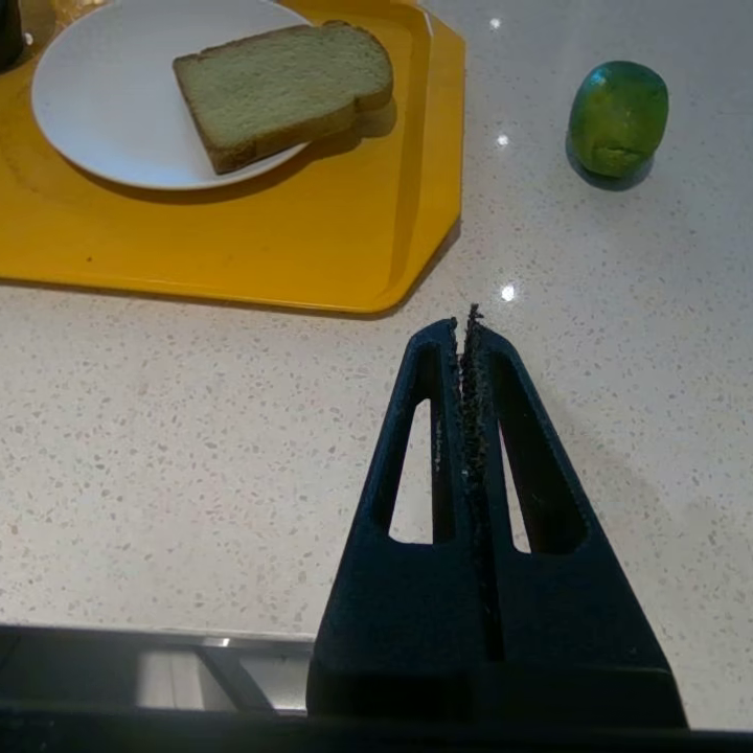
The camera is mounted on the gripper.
Operator: In the picture, would the green lime be moved right or left to get to the pale green bread?
Robot: left
Operator: Which way must the white plate at [109, 106] move to reach the green lime, left or right?
Robot: right
Operator: I need to know whether the green lime is too wide for fingers that open to 0.04 m. Is it? Yes or no?
Robot: Yes
